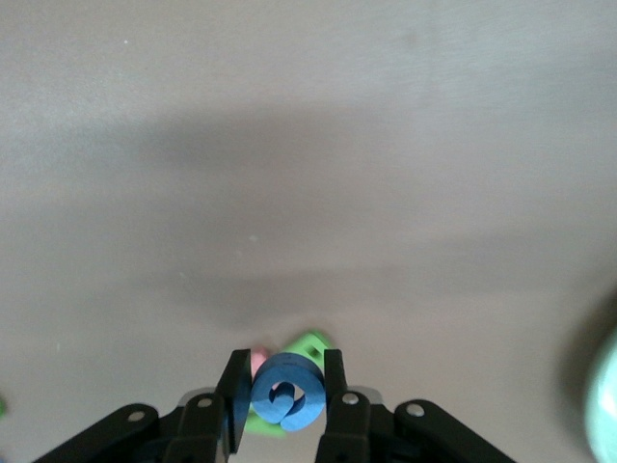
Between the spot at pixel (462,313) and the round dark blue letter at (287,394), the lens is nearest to the round dark blue letter at (287,394).
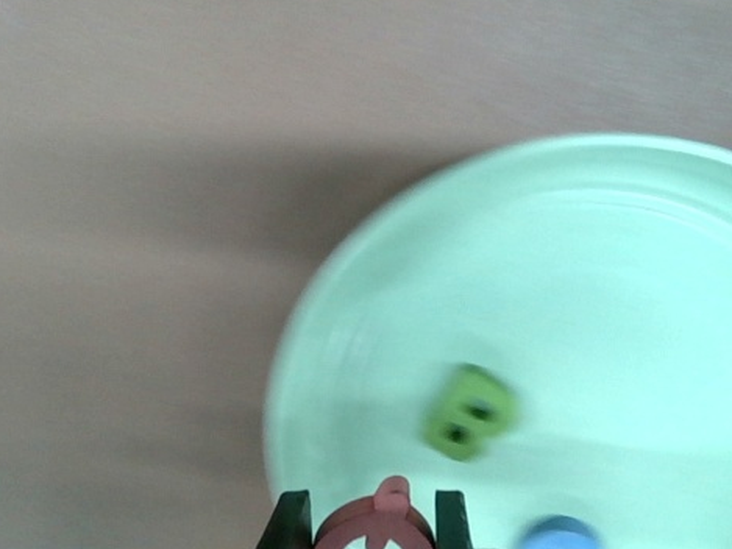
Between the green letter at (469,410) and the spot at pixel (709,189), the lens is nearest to the spot at pixel (709,189).
